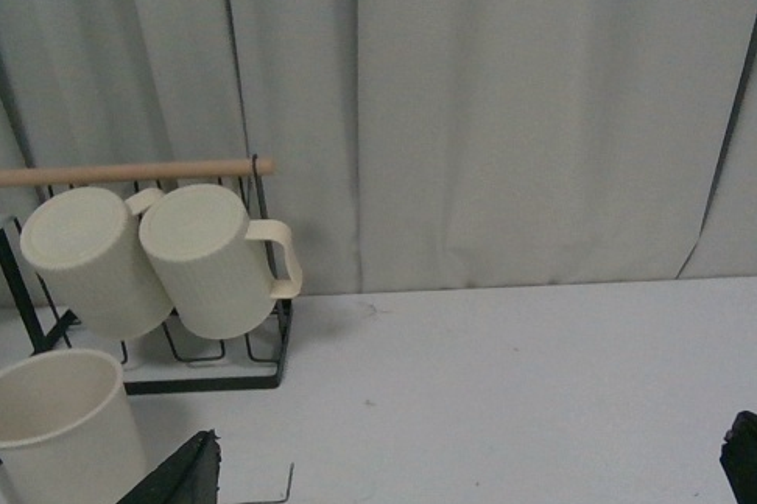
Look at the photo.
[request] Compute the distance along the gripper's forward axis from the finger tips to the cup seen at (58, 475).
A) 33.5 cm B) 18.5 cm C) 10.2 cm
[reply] B
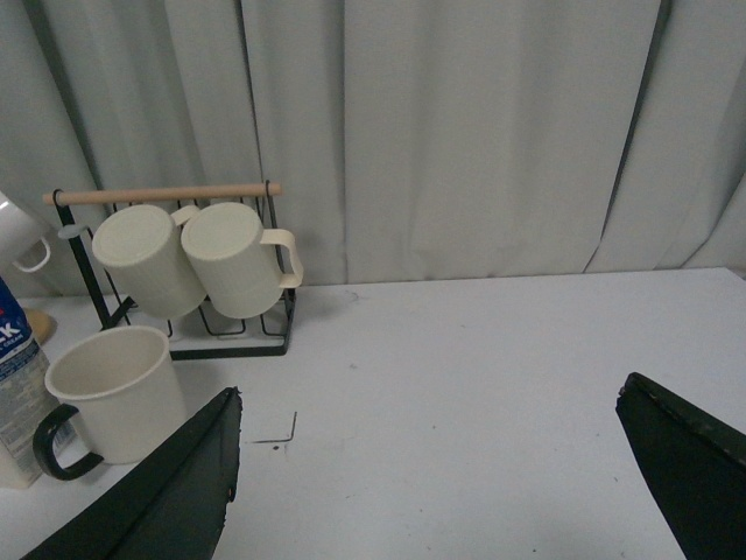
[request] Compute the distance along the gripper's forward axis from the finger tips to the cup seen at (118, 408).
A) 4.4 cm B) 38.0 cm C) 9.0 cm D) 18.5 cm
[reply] D
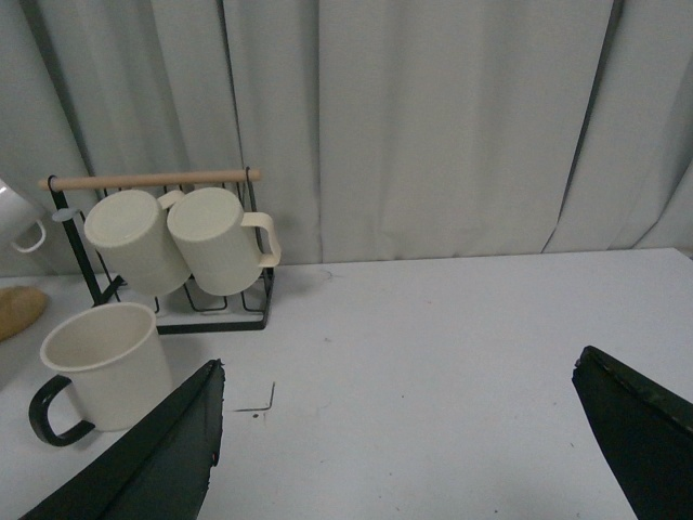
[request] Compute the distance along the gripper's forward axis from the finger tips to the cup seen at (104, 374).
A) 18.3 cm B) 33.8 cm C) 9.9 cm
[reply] A
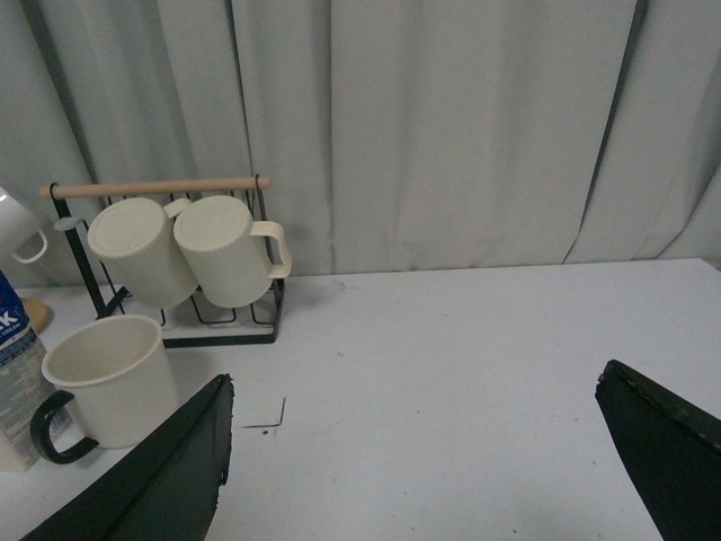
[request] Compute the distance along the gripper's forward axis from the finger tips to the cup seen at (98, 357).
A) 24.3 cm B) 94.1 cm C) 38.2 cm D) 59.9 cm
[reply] A
